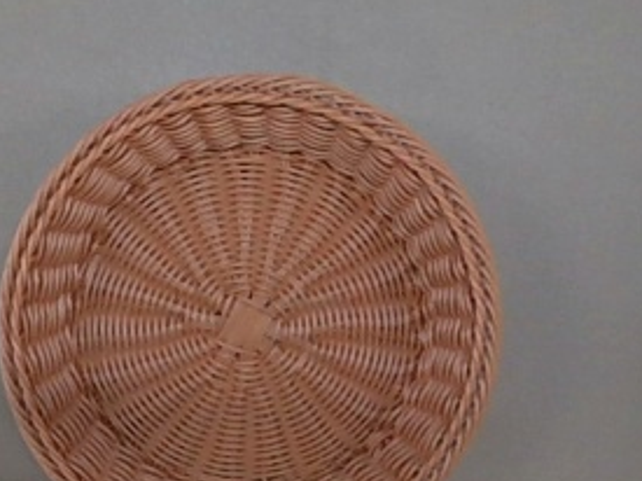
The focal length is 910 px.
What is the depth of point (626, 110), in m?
0.560
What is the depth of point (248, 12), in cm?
55.0
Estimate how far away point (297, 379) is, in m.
0.575
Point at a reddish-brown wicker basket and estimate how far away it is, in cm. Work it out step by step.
Pixel: (248, 311)
Edge pixels: (1, 323), (498, 323)
Apparent size = 498 - 1 = 497 px
Actual size ~ 28.8 cm
Distance = focal length * actual size / apparent size = 910 * 28.8 / 497 = 52.7 cm
